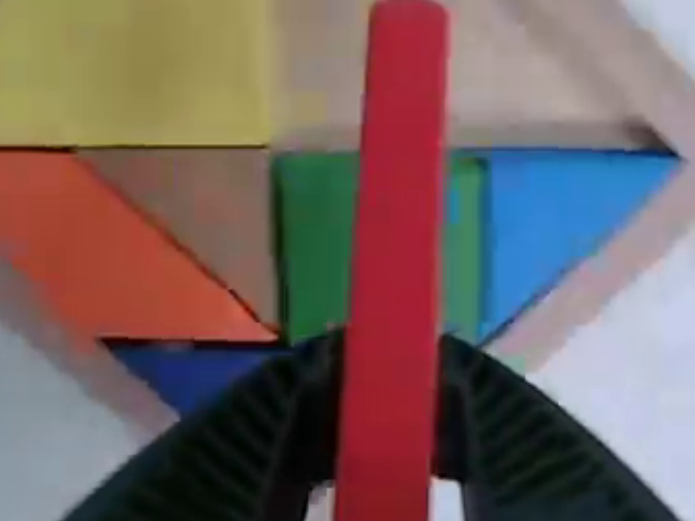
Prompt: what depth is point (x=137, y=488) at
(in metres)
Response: 0.098 m

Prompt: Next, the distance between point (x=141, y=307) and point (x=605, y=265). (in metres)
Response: 0.085 m

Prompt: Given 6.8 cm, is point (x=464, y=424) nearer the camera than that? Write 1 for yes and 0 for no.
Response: 0

